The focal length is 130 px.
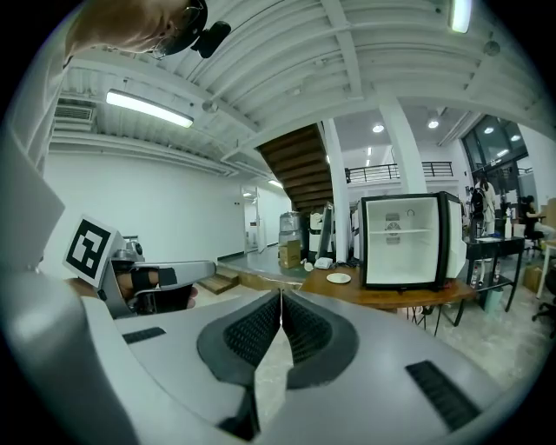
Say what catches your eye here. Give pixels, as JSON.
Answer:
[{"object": "dark staircase", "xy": [300, 164]}]

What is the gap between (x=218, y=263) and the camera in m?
4.685

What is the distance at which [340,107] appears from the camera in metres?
2.234
